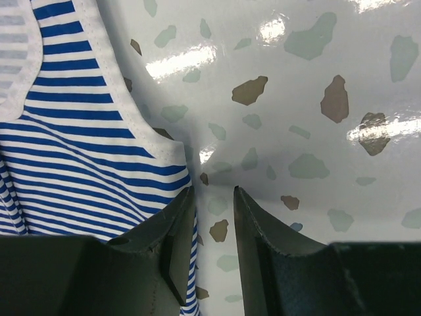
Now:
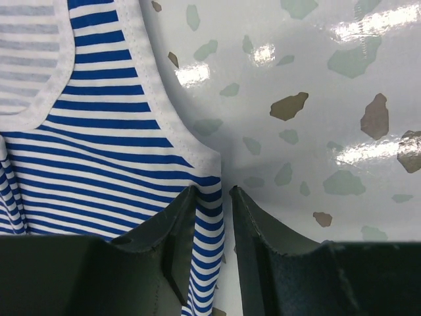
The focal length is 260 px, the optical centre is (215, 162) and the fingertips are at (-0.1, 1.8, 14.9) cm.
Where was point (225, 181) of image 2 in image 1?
[194, 168]
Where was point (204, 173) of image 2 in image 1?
[165, 163]
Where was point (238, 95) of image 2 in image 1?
[200, 81]
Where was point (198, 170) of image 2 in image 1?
[159, 161]
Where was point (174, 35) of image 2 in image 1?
[134, 22]
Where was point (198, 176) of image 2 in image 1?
[160, 166]
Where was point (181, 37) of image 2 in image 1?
[141, 24]
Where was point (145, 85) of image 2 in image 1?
[106, 76]
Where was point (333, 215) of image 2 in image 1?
[300, 198]
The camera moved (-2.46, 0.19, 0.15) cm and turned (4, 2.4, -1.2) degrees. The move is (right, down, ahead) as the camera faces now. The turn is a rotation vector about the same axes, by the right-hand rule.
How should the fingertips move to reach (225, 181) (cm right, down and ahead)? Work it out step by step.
In image 1: (194, 168)
Lens distortion: small
Without the rotation = (194, 168) rotated by (-4, -2.4, 1.2) degrees = (183, 186)
Disparity in x = 183 - 225 = -42 px
Pixels from centre = 183 - 215 = -32 px
Depth = (focal length × move right - pixels from centre × move ahead) / disparity = (260 × (-2.46) - (-32) × 0.15) / (-42) = (-639.6 - (-4.8)) / (-42) = -634.8 / (-42) = 15.1 cm
Right of the camera = (x - centre x) × depth / focal length = (225 - 215) × 15.1 / 260 = 0.6 cm
Down from the camera = (y - centre y) × depth / focal length = (181 - 162) × 15.1 / 260 = 1.1 cm
Offset = (right, down, depth) - fingertips = (0.6, 1.1, 15.1) - (-0.1, 1.8, 14.9) = (0.7, -0.7, 0.2) cm
Between the fingers? maybe
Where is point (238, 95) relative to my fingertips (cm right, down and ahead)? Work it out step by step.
In image 1: (200, 81)
Lens distortion: small
Without the rotation = (200, 81) rotated by (-4, -2.4, 1.2) degrees = (191, 100)
Disparity in x = 191 - 238 = -47 px
Pixels from centre = 191 - 215 = -24 px
Depth = (focal length × move right - pixels from centre × move ahead) / disparity = (260 × (-2.46) - (-24) × 0.15) / (-47) = (-639.6 - (-3.6)) / (-47) = -636 / (-47) = 13.5 cm
Right of the camera = (x - centre x) × depth / focal length = (238 - 215) × 13.5 / 260 = 1.2 cm
Down from the camera = (y - centre y) × depth / focal length = (95 - 162) × 13.5 / 260 = -3.5 cm
Offset = (right, down, depth) - fingertips = (1.2, -3.5, 13.5) - (-0.1, 1.8, 14.9) = (1.3, -5.3, -1.4) cm
Between the fingers? no
